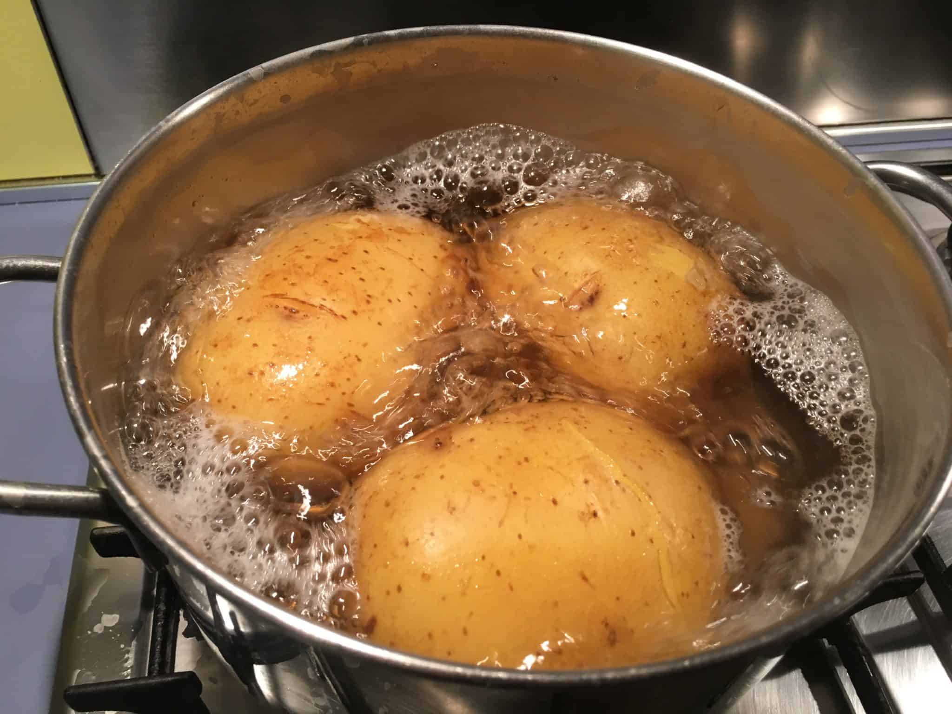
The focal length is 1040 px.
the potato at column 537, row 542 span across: 3.3 inches
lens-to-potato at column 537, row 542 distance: 9.4 inches
